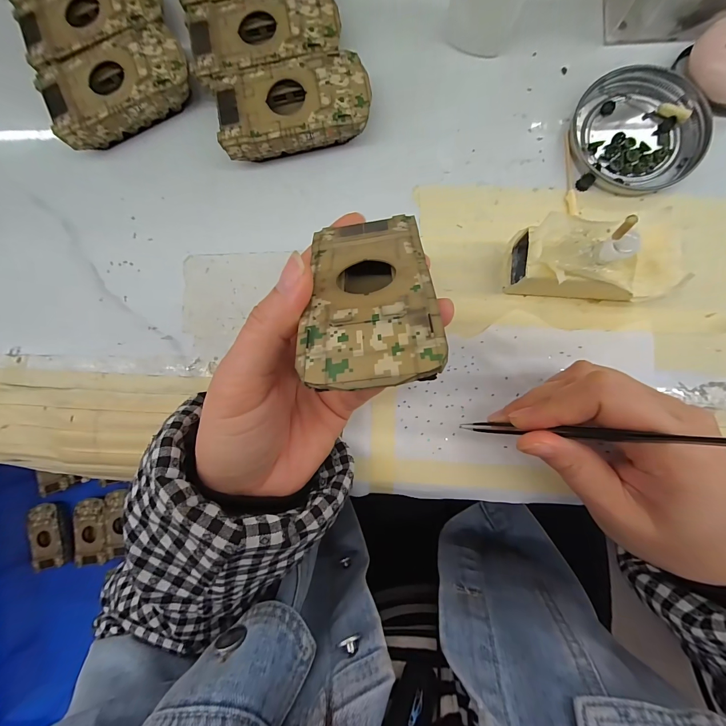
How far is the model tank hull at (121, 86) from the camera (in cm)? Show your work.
Opposite edges: (50, 117), (186, 56)
Physical size: about 10.2 cm
Apparent size = sqrt((186 - 50)^2 + (117 - 56)^2) = 149 px
Focal length: about 320 px
Distance from the camera = focal length * physical size / apparent size = 320 * 10.2 / 149 = 21.9 cm
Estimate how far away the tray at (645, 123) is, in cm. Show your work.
Opposite edges: (569, 130), (713, 130)
Physical size: about 9.1 cm
Apparent size = 713 - 569 = 144 px
Distance from the camera = focal length * physical size / apparent size = 320 * 9.1 / 144 = 20.2 cm
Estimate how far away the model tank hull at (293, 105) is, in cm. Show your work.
Opposite edges: (218, 125), (371, 91)
Physical size: about 10.3 cm
Apparent size = sqrt((371 - 218)^2 + (125 - 91)^2) = 157 px
Distance from the camera = focal length * physical size / apparent size = 320 * 10.3 / 157 = 21.0 cm
